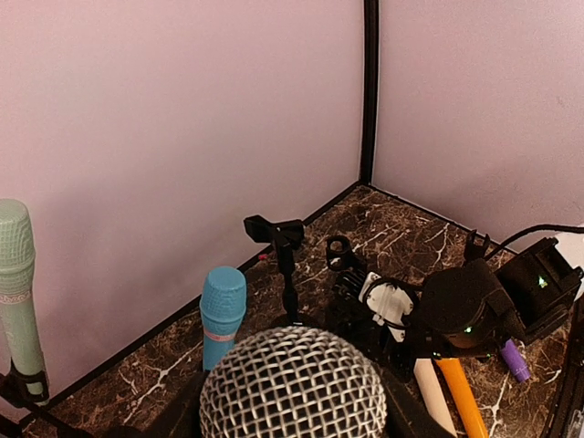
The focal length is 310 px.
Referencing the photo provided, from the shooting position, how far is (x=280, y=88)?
0.606 m

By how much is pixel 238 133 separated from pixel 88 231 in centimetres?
32.5

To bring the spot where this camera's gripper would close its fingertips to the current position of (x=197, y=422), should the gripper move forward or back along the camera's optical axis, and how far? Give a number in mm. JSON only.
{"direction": "back", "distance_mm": 25}

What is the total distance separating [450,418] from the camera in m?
0.374

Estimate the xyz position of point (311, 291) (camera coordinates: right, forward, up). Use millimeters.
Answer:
(58, 647, -150)

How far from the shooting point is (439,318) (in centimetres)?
22.1

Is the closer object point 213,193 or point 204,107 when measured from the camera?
point 204,107

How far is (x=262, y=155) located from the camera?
648 mm

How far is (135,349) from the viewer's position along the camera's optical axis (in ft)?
1.844

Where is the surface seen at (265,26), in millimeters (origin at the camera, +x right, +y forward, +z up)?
(-34, 513, 364)

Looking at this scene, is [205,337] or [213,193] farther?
[213,193]

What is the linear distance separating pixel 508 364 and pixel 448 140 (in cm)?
56.9

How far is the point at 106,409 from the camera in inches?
17.45

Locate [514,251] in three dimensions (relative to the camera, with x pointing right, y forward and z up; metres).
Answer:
(0.645, 0.712, -0.087)

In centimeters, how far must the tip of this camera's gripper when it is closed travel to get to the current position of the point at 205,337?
23.4

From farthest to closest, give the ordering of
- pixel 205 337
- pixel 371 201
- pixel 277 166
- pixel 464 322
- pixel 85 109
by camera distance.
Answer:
pixel 371 201 → pixel 277 166 → pixel 85 109 → pixel 205 337 → pixel 464 322

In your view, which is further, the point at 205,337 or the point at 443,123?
the point at 443,123

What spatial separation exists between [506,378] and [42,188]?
828 mm

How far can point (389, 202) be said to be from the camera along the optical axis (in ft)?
2.856

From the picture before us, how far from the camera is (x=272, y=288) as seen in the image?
2.166ft

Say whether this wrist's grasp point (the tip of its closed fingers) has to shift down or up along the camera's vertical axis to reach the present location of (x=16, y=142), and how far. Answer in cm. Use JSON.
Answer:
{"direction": "up", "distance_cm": 15.7}

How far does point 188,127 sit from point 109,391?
1.686 feet

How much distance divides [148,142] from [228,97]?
168 mm

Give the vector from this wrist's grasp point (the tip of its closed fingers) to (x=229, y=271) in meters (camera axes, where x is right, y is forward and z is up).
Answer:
(-0.053, 0.193, 0.007)

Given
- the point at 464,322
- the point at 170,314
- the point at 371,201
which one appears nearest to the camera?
the point at 464,322

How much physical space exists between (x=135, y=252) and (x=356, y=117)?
67.5cm

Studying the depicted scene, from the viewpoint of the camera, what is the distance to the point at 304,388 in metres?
0.062
